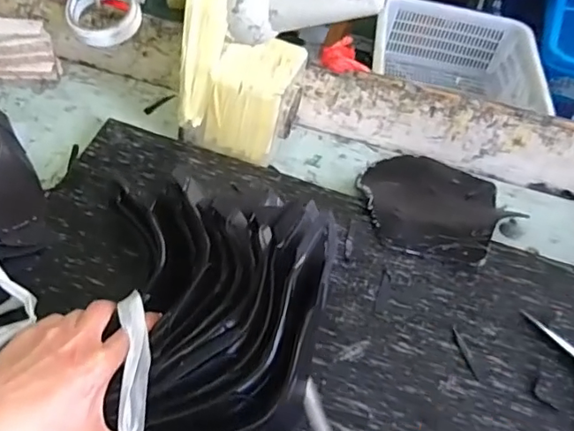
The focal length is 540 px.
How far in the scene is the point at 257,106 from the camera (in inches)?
23.78

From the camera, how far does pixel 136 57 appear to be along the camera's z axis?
75.8 centimetres

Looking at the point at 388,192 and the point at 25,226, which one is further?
the point at 388,192

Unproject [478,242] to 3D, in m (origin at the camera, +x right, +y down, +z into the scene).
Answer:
(0.200, 0.029, 0.590)

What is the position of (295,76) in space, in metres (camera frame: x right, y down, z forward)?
(0.008, -0.158, 0.627)

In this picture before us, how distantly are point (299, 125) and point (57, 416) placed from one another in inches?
20.49

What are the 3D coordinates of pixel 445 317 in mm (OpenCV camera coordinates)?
(157, 102, 550)

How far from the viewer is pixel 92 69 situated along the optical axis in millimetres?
781

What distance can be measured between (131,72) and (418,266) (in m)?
0.49

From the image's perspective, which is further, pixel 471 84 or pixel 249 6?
pixel 471 84

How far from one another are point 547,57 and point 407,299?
1393 millimetres

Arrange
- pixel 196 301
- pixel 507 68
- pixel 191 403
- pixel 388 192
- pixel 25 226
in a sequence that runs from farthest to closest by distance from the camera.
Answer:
1. pixel 507 68
2. pixel 388 192
3. pixel 25 226
4. pixel 196 301
5. pixel 191 403

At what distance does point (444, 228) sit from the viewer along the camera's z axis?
0.61 m

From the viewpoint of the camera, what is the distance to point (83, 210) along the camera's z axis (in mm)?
584

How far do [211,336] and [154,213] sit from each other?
0.508 feet

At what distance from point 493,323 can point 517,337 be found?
0.080 feet

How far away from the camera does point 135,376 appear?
0.36 metres

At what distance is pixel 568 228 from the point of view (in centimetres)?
67.9

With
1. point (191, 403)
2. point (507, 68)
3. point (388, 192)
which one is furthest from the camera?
point (507, 68)

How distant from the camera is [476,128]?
2.249 feet

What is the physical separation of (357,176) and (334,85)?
11.8cm

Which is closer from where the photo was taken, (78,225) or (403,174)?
(78,225)

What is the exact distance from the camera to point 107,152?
641 mm
